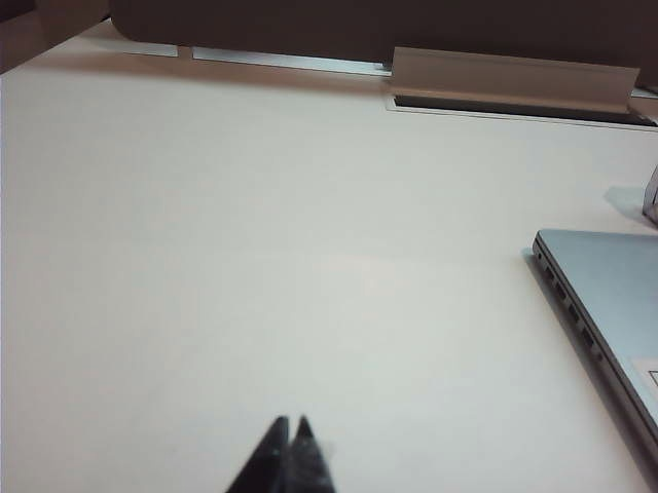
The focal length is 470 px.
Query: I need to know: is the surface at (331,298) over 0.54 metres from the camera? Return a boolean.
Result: False
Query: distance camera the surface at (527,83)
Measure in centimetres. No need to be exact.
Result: Approximately 71 centimetres.
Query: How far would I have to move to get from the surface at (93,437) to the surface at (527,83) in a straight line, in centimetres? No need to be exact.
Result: Approximately 71 centimetres.
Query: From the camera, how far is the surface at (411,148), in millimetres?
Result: Approximately 534 millimetres.
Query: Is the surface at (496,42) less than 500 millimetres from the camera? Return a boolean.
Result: False
